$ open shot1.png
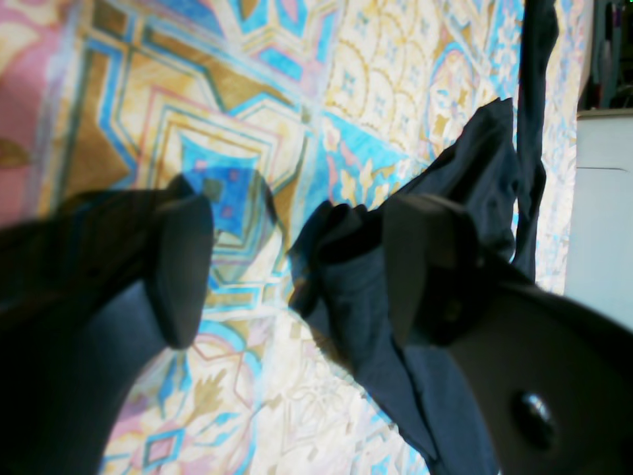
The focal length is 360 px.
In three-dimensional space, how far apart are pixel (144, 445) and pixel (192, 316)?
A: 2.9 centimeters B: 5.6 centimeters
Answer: B
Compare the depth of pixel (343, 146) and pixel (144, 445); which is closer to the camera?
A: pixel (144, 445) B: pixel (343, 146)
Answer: A
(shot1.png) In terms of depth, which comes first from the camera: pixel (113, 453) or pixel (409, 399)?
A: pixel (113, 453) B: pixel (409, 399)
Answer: A
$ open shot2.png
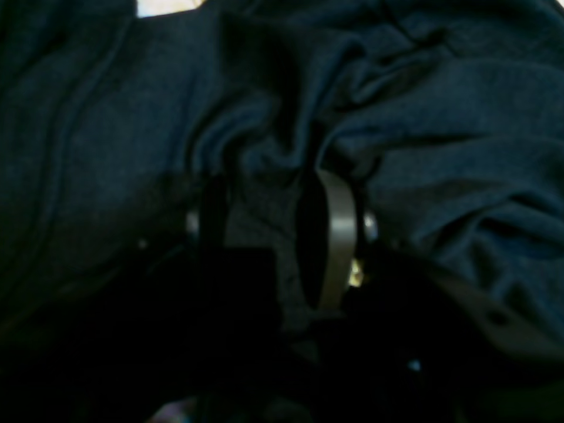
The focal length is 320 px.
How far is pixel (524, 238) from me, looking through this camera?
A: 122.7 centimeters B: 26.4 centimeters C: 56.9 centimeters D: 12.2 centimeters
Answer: D
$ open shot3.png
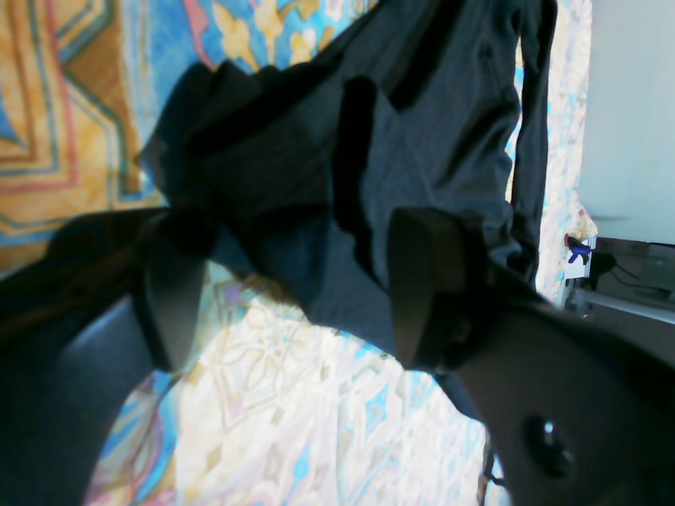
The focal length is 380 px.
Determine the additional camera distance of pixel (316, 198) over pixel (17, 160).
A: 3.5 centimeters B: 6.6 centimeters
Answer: B
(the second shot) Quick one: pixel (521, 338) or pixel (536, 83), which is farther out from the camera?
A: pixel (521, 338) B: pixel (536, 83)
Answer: B
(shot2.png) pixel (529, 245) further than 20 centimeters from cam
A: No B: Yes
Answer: A
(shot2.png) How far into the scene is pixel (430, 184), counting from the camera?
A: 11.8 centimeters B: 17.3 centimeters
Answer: A
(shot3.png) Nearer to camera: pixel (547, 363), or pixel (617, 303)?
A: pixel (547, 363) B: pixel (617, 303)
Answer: A
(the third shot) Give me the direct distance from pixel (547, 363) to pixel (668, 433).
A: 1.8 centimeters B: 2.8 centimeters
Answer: A
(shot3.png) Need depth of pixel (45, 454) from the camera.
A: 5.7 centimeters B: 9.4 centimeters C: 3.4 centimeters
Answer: A
